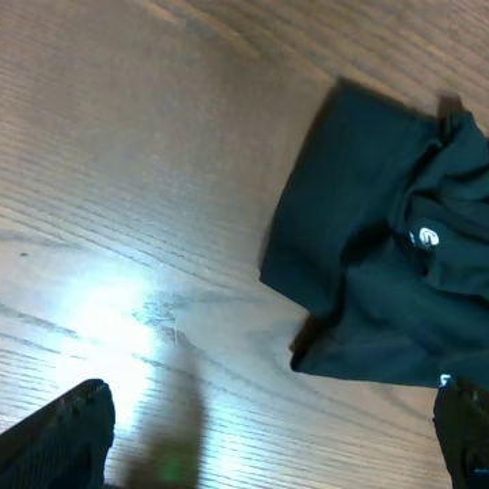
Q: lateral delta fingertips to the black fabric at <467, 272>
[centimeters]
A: Right by 16.0 cm
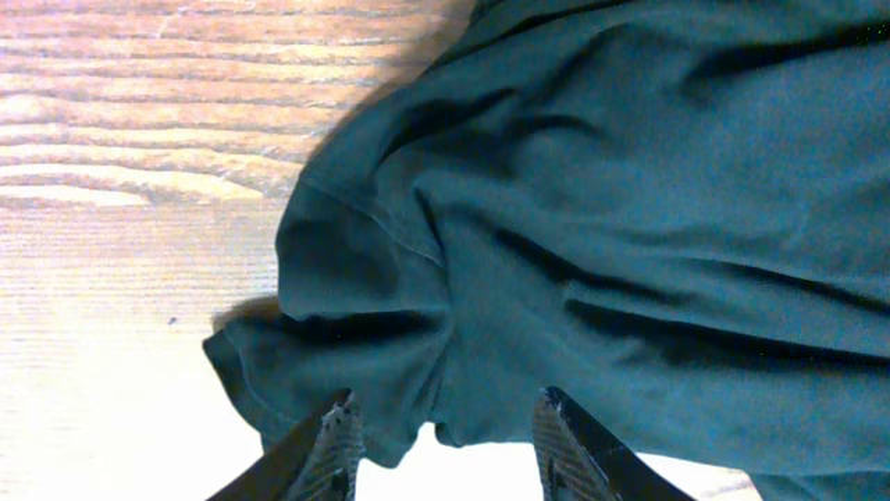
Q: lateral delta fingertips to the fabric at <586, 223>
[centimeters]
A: Right by 6.4 cm
